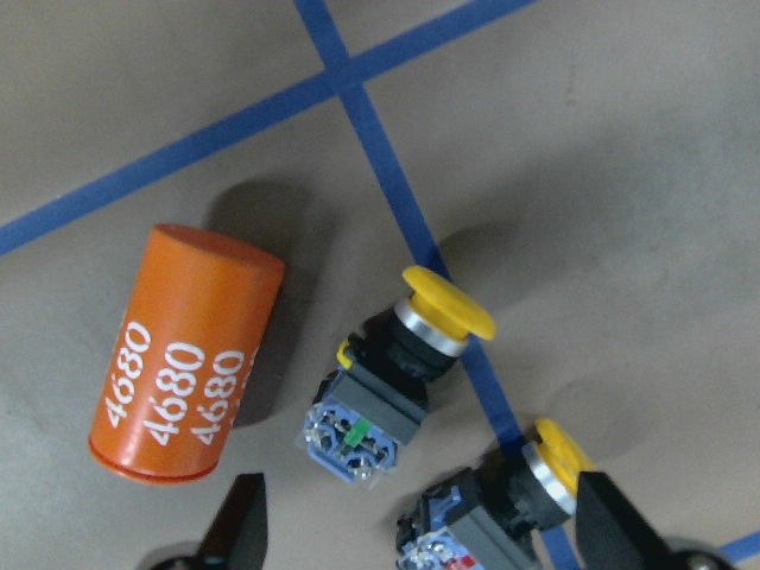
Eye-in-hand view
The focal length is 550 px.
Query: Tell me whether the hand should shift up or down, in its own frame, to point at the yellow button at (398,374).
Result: up
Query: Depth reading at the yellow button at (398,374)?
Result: around 0.189 m
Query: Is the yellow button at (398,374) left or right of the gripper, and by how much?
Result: left: 0.007 m
